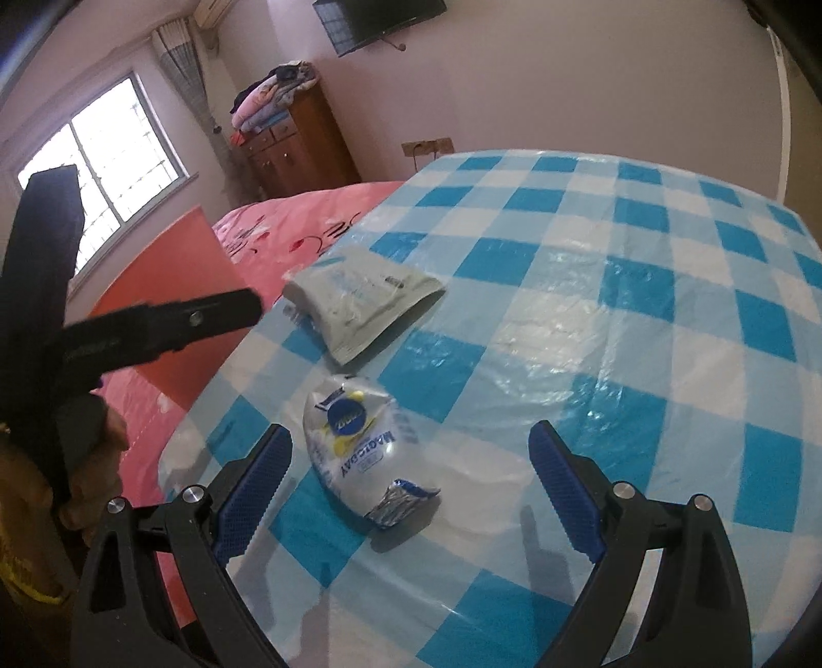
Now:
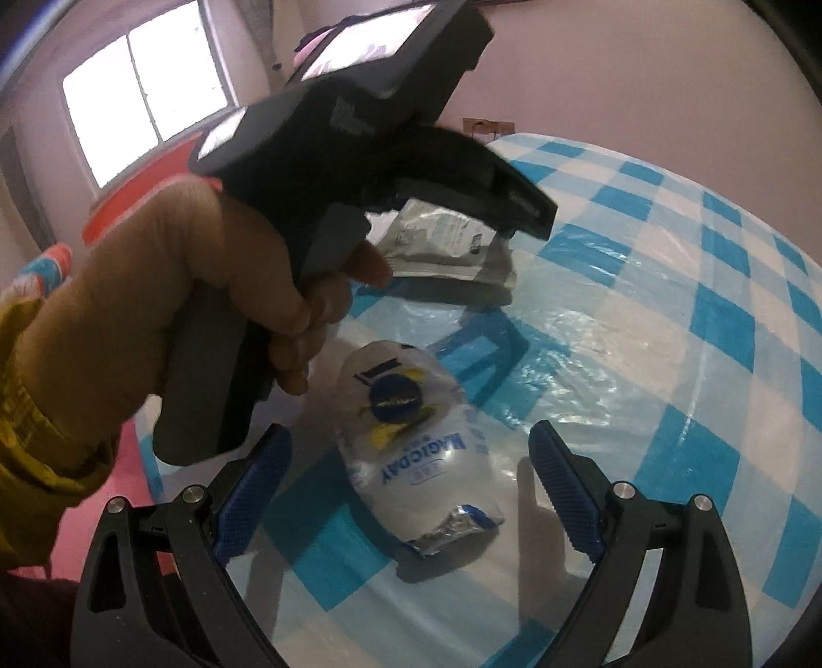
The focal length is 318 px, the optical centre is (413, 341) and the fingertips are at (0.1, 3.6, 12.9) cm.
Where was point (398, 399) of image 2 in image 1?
[348, 416]
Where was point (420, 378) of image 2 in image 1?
[361, 399]
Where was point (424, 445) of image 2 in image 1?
[366, 443]
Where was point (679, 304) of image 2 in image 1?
[588, 281]
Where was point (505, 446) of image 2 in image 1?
[437, 435]
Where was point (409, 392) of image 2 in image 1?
[355, 410]
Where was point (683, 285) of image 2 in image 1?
[592, 262]
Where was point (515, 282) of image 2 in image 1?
[435, 303]
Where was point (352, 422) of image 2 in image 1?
[319, 438]
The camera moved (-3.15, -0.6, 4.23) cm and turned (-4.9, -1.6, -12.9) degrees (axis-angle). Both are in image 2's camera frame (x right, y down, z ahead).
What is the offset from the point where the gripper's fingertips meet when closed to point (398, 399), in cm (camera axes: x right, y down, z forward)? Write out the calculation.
Match in image 1: (348, 416)
Lens distortion: small
Corrected for the turn = (348, 416) rotated by (4.9, 1.6, 12.9) degrees = (346, 373)
Parallax in x = 346 − 398 = -52 px
Pixels from centre = 346 − 413 = -67 px
Depth = (focal length × move right − pixels from centre × move ahead) / parallax = (318 × (-3.15) − (-67) × 4.23) / (-52) = (-1001.7 − (-283.41)) / (-52) = -718.29 / (-52) = 13.8 cm
Right of the camera = (x − centre x) × depth / focal length = (398 − 413) × 13.8 / 318 = -0.7 cm
Down from the camera = (y − centre y) × depth / focal length = (399 − 341) × 13.8 / 318 = 2.5 cm
Offset = (right, down, depth) − fingertips = (-0.7, 2.5, 13.8) − (0.1, 3.6, 12.9) = (-0.8, -1.1, 0.9) cm
Is that point where the fingertips would close? maybe
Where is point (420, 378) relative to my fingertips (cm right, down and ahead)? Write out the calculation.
Match in image 1: (361, 399)
Lens distortion: small
Corrected for the turn = (361, 399) rotated by (4.9, 1.6, 12.9) degrees = (362, 359)
Parallax in x = 362 − 420 = -58 px
Pixels from centre = 362 − 413 = -51 px
Depth = (focal length × move right − pixels from centre × move ahead) / parallax = (318 × (-3.15) − (-51) × 4.23) / (-58) = (-1001.7 − (-215.73)) / (-58) = -785.97 / (-58) = 13.6 cm
Right of the camera = (x − centre x) × depth / focal length = (420 − 413) × 13.6 / 318 = 0.3 cm
Down from the camera = (y − centre y) × depth / focal length = (378 − 341) × 13.6 / 318 = 1.6 cm
Offset = (right, down, depth) − fingertips = (0.3, 1.6, 13.6) − (0.1, 3.6, 12.9) = (0.2, -2.0, 0.7) cm
Is that point where the fingertips would close? no
